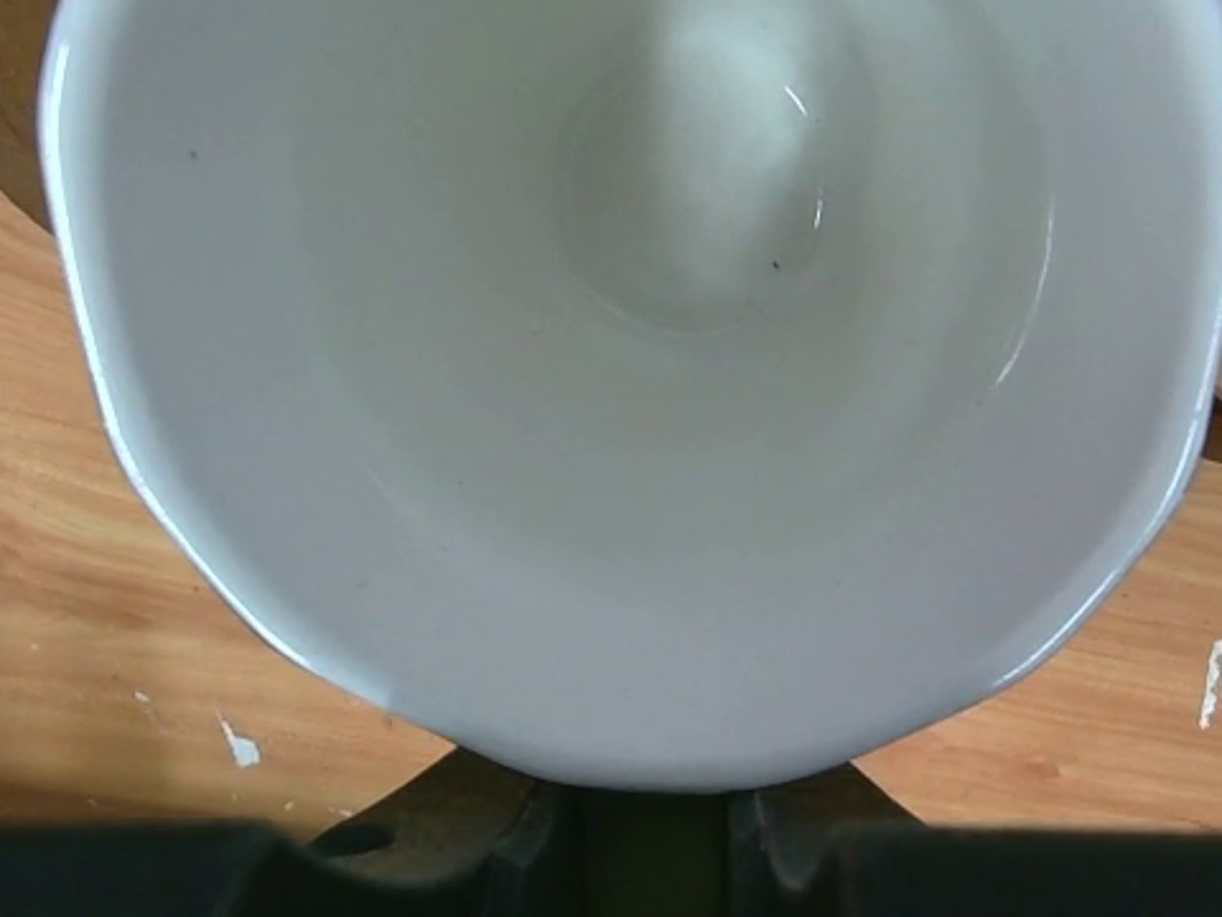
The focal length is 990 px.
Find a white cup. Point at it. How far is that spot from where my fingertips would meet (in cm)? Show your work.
Where the fingertips would meet: pixel (667, 657), depth ≈ 14.9 cm
White cup: pixel (658, 342), depth ≈ 12.5 cm
Ahead = object depth - fingertip depth = 12.5 - 14.9 = -2.4 cm
Right of the fingertips ≈ 0.0 cm
Down from the fingertips ≈ -4.3 cm
Straight-line distance = √(ahead² + right² + down²) = √((-2.4)² + 0.0² + (-4.3)²) = 4.9 cm
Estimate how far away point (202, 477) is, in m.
0.076
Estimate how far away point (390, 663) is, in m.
0.080
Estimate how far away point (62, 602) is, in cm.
24.5
